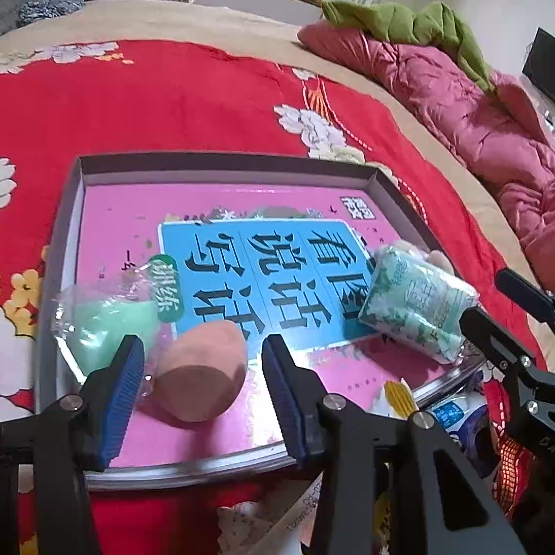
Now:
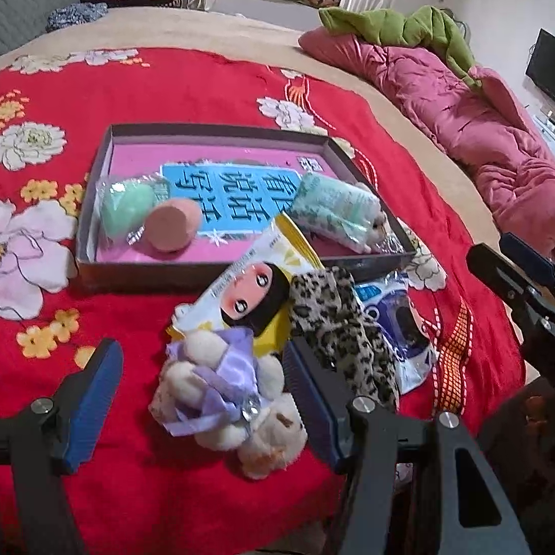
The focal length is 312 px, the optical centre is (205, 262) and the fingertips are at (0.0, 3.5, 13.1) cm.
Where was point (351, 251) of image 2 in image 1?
[438, 364]
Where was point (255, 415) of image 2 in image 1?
out of view
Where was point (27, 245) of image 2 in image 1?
out of view
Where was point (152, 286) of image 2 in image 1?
[177, 487]
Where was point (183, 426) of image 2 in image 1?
out of view
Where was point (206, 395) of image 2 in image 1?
out of view
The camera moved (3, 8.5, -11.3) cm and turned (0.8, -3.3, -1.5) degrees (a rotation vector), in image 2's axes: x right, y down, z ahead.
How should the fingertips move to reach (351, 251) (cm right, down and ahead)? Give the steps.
Same point in image 1: (438, 364)
Lens distortion: too large to triangulate
Depth ≈ 27.9 cm
Right of the camera ≈ 14.2 cm
Down from the camera ≈ -1.0 cm
Offset = (right, down, depth) - fingertips = (14.2, -1.0, 27.9) - (0.0, 3.5, 13.1) = (14.2, -4.5, 14.8) cm
Is that point where the fingertips would close? no
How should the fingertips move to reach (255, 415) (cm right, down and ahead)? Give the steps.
Same point in image 1: out of view, so can't triangulate
Depth ≈ 15.4 cm
Right of the camera ≈ 2.7 cm
Down from the camera ≈ 8.4 cm
Offset = (right, down, depth) - fingertips = (2.7, 8.4, 15.4) - (0.0, 3.5, 13.1) = (2.7, 4.9, 2.3) cm
Is that point where the fingertips would close? no
